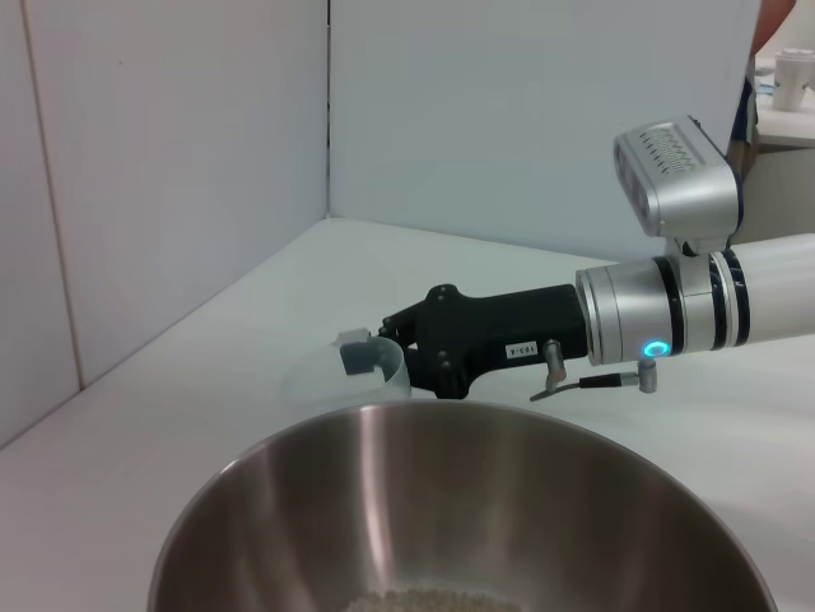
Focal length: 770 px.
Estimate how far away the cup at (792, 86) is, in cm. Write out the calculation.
Real size: about 13.0 cm
Edges: (791, 111), (796, 49)
Size in pixels = sqrt((796 - 791)^2 + (111 - 49)^2) = 62 px
Depth = focal length * real size / size in pixels = 770 * 13.0 / 62 = 161.5 cm
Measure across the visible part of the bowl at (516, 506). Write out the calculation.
Real size: about 21.0 cm
Edges: (189, 506), (704, 506)
Size in pixels = 704 - 189 = 515 px
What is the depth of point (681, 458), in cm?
49.4
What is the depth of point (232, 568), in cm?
32.2
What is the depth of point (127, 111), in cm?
51.8
